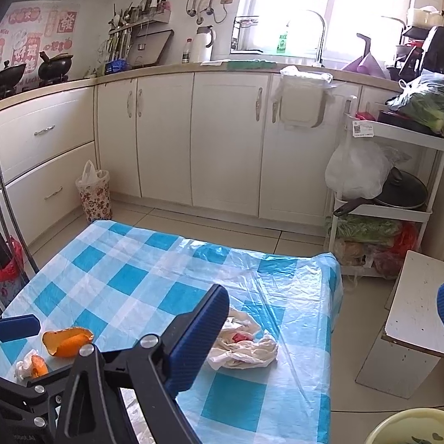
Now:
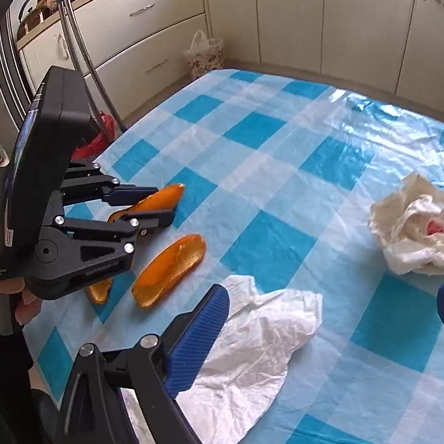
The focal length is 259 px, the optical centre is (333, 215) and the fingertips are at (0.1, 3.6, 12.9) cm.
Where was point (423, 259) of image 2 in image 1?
[225, 359]
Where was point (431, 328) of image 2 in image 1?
[255, 402]
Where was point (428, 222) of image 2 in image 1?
[233, 334]
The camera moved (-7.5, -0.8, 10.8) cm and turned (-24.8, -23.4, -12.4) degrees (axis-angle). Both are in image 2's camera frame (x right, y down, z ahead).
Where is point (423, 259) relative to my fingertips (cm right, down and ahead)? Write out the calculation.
Same point in image 1: (225, 359)
Lens distortion: too large to triangulate
Depth by eye: about 14.6 cm
Right of the camera: about 5.4 cm
Down from the camera: about 2.6 cm
From the fingertips = (right, down, depth) - fingertips = (5.4, 2.6, 14.6) - (0.1, 3.6, 12.9) = (5.3, -1.0, 1.7) cm
Is that point where the fingertips would close? no
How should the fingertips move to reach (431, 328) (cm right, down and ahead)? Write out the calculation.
Same point in image 1: (255, 402)
Lens distortion: too large to triangulate
Depth by eye: about 15.8 cm
Right of the camera: about 6.8 cm
Down from the camera: about 7.8 cm
From the fingertips = (right, down, depth) - fingertips = (6.8, 7.8, 15.8) - (0.1, 3.6, 12.9) = (6.7, 4.2, 2.9) cm
Is that point where the fingertips would close? no
